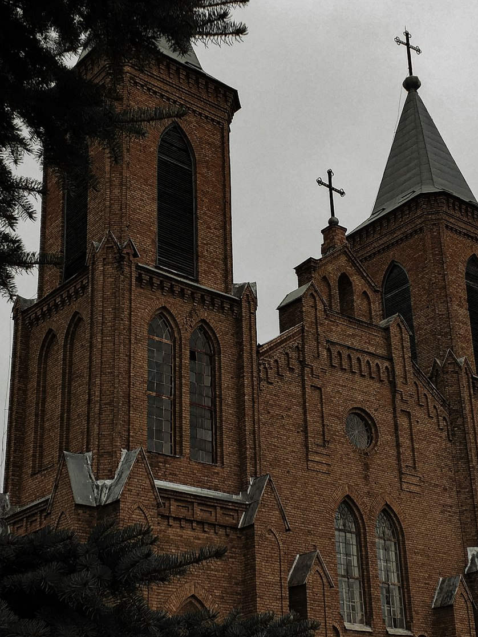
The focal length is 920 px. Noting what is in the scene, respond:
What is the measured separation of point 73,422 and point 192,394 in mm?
2563

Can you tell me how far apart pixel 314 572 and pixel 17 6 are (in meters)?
14.5

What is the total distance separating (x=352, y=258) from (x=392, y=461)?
17.7ft

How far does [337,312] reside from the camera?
75.0 ft

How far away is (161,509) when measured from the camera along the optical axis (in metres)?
17.1

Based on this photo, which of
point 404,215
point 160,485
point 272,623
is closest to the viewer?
point 272,623

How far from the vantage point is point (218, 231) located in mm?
21598

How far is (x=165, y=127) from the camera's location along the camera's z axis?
2147 centimetres

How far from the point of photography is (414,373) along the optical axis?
23769mm

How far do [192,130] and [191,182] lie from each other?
1.39 meters

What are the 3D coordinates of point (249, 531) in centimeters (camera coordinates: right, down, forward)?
(21, 415, 1785)

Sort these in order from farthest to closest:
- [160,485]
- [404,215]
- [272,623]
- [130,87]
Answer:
[404,215] > [130,87] > [160,485] > [272,623]

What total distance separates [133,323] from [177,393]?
1754mm

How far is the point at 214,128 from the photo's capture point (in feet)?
74.4

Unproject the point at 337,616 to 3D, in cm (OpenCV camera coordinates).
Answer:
(206, 625, 1915)

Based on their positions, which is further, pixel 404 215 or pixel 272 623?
pixel 404 215

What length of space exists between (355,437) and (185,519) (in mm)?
5898

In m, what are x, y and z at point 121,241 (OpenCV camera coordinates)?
(-2.45, -1.60, 19.15)

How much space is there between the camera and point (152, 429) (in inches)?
721

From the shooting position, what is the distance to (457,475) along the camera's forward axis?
23.5m

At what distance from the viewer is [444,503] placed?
2284 cm

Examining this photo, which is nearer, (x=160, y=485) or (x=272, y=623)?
(x=272, y=623)

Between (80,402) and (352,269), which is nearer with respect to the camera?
(80,402)
